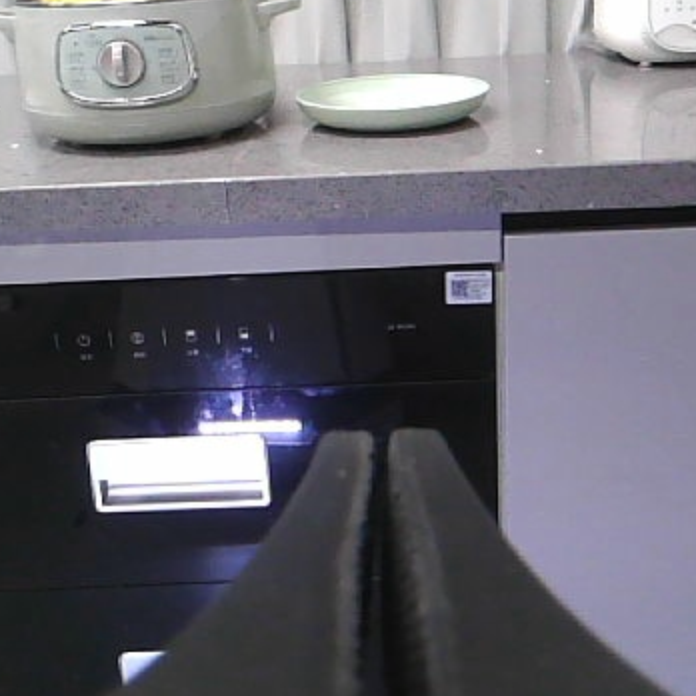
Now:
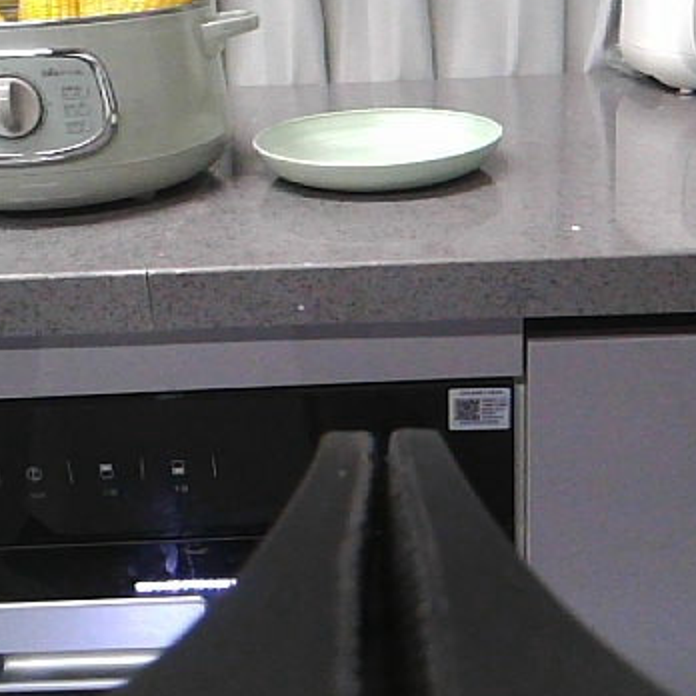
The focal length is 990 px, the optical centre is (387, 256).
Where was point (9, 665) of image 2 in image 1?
[112, 492]
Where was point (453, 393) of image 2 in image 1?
[448, 275]
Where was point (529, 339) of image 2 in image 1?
[506, 233]
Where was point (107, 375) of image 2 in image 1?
[192, 260]
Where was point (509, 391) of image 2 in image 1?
[490, 273]
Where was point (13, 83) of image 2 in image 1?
[124, 45]
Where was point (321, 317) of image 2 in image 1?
[351, 213]
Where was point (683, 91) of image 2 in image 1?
[642, 63]
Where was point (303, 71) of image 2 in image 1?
[328, 52]
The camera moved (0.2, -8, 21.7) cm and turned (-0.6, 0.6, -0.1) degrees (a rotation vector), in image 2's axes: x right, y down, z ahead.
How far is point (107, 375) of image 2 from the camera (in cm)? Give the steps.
Match in image 1: (192, 260)
Lens distortion: small
Corrected for the turn = (192, 260) rotated by (0.6, -0.6, 0.1) degrees = (181, 249)
Parallax in y = 249 − 375 = -126 px
Pixels from centre = 249 − 256 = -7 px
Depth = (focal length × move down − pixels from centre × move ahead) ÷ parallax = (990 × (-8) − (-7) × 21.7) ÷ (-126) = (-7920 − (-151.9)) ÷ (-126) = -7768.1 ÷ (-126) = 61.7 cm
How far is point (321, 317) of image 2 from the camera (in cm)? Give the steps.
Match in image 1: (351, 213)
Lens distortion: small
Corrected for the turn = (351, 213) rotated by (0.6, -0.6, 0.1) degrees = (341, 203)
Parallax in y = 203 − 317 = -114 px
Pixels from centre = 203 − 256 = -53 px
Depth = (focal length × move down − pixels from centre × move ahead) ÷ parallax = (990 × (-8) − (-53) × 21.7) ÷ (-114) = (-7920 − (-1150.1)) ÷ (-114) = -6769.9 ÷ (-114) = 59.4 cm
